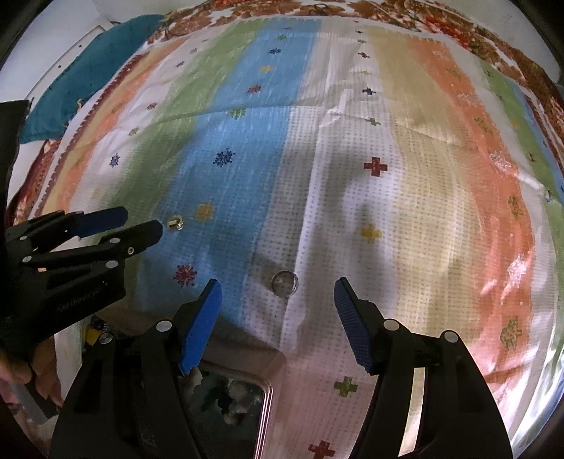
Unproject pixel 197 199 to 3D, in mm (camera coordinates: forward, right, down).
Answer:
(192, -79, -29)

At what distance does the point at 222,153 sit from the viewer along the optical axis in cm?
20.5

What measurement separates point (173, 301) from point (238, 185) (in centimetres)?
11.7

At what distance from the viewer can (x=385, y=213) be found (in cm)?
15.7

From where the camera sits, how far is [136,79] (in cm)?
32.8

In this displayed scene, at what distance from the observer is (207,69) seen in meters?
0.27

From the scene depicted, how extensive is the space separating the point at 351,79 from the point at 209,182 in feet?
0.70

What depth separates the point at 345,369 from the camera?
0.12 metres

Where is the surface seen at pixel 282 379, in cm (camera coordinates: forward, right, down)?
(12.3, 0.0, 10.2)

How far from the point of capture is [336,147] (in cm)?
18.1

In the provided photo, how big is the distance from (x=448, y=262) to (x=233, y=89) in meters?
0.31

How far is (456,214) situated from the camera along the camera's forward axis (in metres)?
0.15

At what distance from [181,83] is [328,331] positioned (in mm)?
396

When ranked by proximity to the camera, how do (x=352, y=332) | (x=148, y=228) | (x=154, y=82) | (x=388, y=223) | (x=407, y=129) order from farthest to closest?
(x=154, y=82)
(x=407, y=129)
(x=388, y=223)
(x=148, y=228)
(x=352, y=332)

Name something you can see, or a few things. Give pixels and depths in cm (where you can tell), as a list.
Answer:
- teal cloth [91,70]
- silver ring [283,283]
- jewelry box [246,388]: 12.4 cm

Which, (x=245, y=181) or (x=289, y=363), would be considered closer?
(x=289, y=363)

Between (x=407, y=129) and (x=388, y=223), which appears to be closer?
(x=388, y=223)

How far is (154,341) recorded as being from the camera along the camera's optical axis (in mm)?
63
